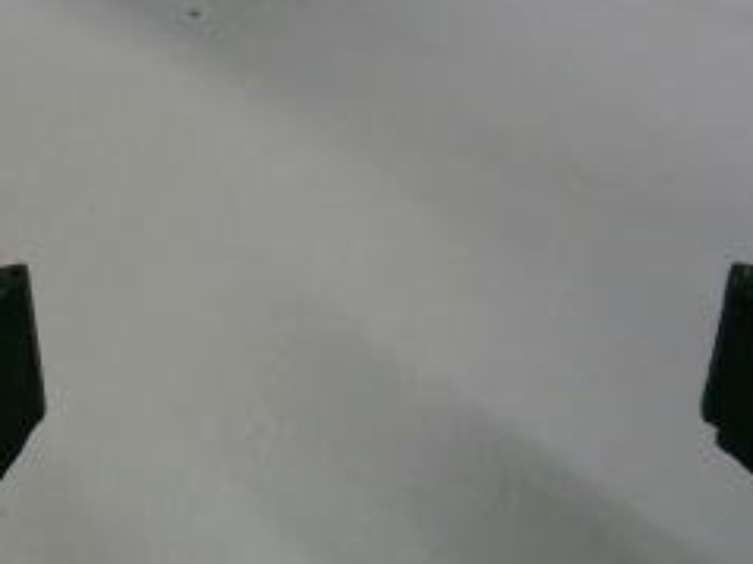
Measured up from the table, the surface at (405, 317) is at 0.0 in.
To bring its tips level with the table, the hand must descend 1.9 in.
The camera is 5.6 in above the table.
